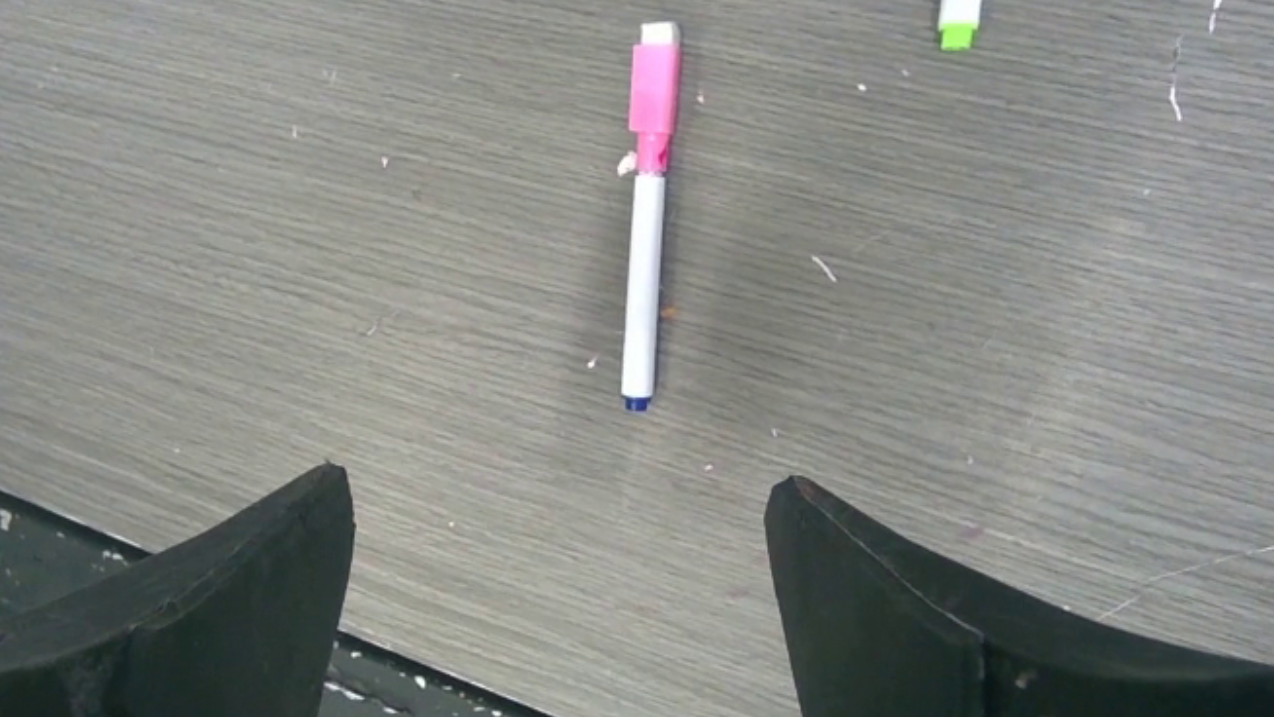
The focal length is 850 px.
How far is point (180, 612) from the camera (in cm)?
8.6
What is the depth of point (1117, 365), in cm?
22.9
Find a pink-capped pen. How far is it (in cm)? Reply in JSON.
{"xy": [655, 59], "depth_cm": 23.5}
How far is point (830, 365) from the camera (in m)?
0.25
